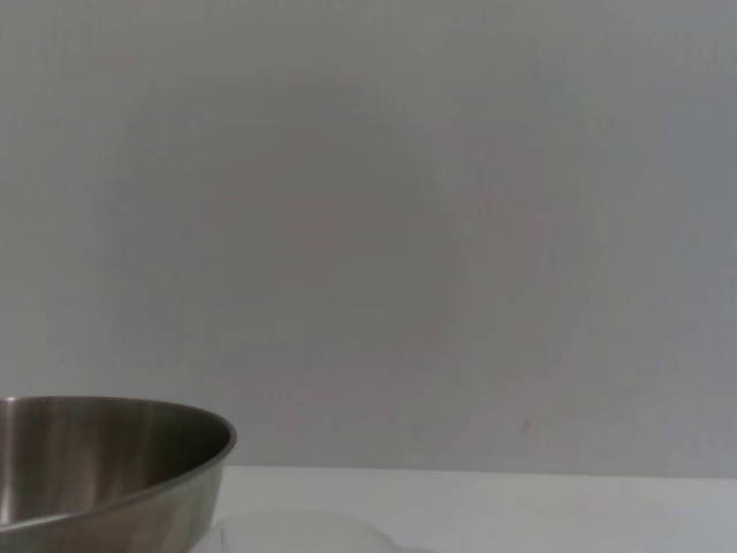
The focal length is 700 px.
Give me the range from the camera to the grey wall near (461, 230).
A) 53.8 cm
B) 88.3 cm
A)

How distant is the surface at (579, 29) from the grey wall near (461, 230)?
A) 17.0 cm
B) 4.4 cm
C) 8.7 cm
A)

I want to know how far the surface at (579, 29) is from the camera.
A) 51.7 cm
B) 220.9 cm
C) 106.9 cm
A)

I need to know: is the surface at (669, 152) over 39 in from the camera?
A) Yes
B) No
B)

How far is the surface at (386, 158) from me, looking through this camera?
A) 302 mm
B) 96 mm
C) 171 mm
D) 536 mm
D)

